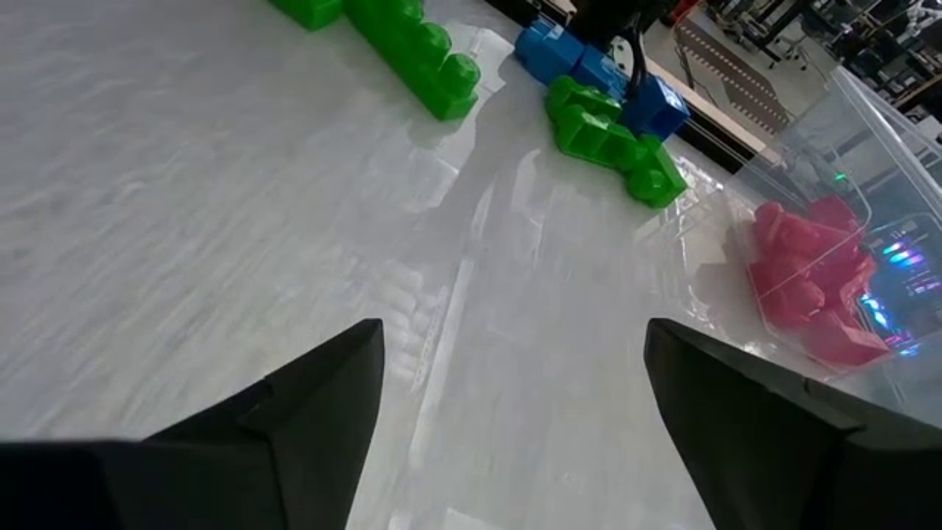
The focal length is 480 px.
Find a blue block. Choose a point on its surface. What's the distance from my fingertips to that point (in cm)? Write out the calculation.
Where the fingertips would meet: at (515, 347), depth ≈ 10.9 cm
Blue block: at (548, 49), depth ≈ 45.7 cm
Forward = object depth − fingertip depth = 45.7 − 10.9 = 34.8 cm
Right of the fingertips ≈ 6.6 cm
Down from the fingertips ≈ -22.5 cm
Total distance = √(forward² + right² + down²) = √(34.8² + 6.6² + (-22.5)²) = 42.0 cm
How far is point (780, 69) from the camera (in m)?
4.705
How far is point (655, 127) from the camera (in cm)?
45.4
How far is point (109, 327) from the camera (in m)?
0.177
